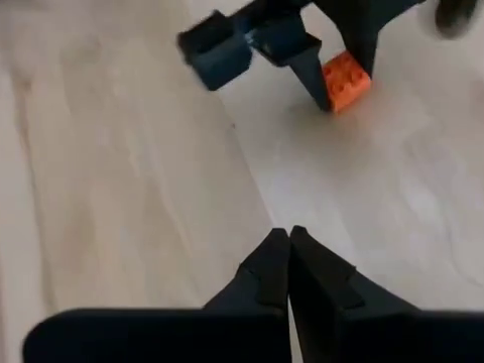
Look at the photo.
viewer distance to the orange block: 232 millimetres
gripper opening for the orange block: 29 millimetres
